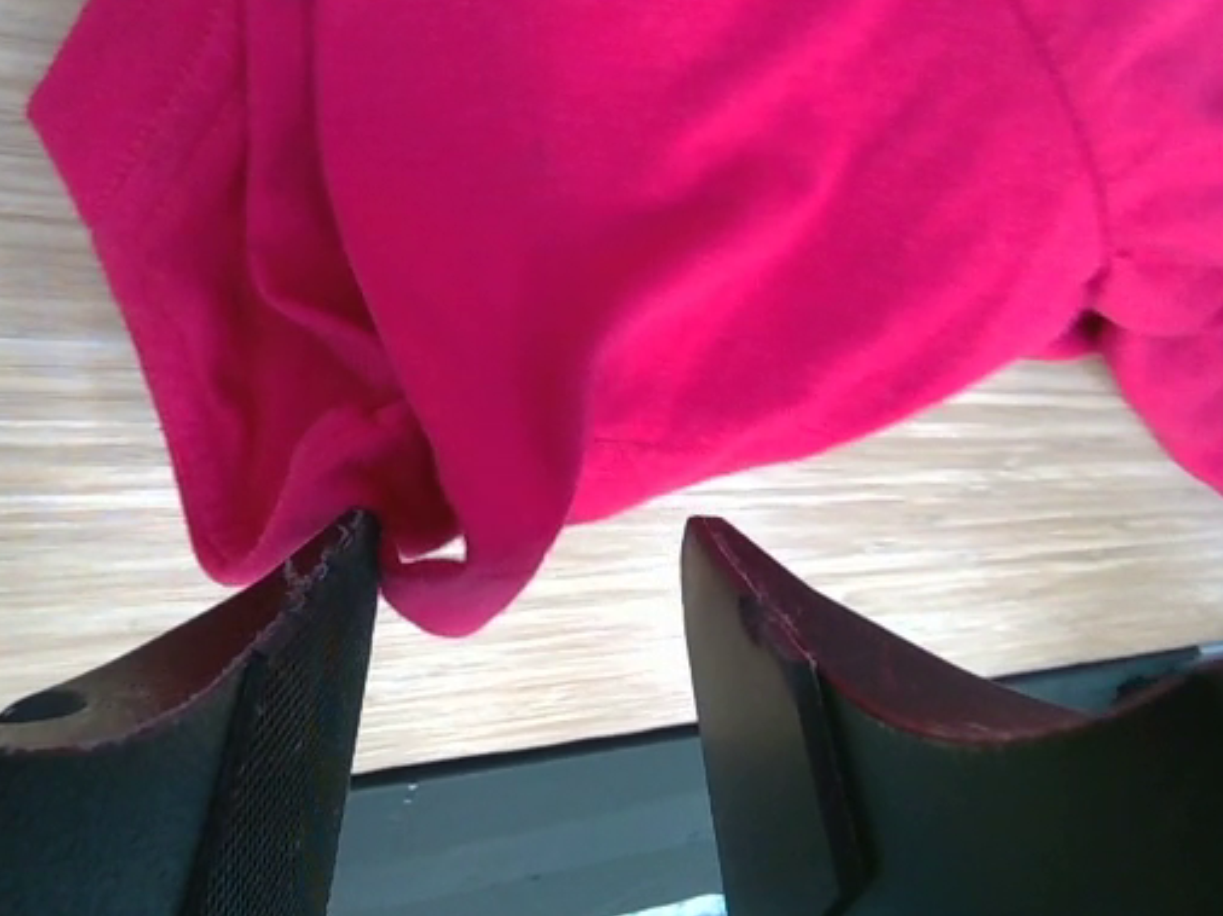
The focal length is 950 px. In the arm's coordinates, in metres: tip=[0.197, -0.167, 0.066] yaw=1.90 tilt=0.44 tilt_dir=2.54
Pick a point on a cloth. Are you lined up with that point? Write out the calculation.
Cloth: at (537, 180)
Spot straight below the gripper: (509, 479)
Gap right in the picture ~ 0.013 m
Gap up in the picture ~ 0.042 m
Picture right, in the arm's axes = (cos(yaw), sin(yaw)) = (cos(1.90), sin(1.90)) = (-0.323, 0.946)
Picture up, in the arm's axes = (-sin(yaw), cos(yaw)) = (-0.946, -0.323)
Move = gap right * picture right + gap up * picture up = 0.013 * (-0.323, 0.946) + 0.042 * (-0.946, -0.323) = (-0.044, -0.001) m
New position = tip + move = (0.197, -0.167) + (-0.044, -0.001) = (0.153, -0.168) m
Distance to move = sqrt((-0.044)**2 + (-0.001)**2) = 0.044 m
Lined up (within 0.02 m)? 0.044 >= 0.02, so no
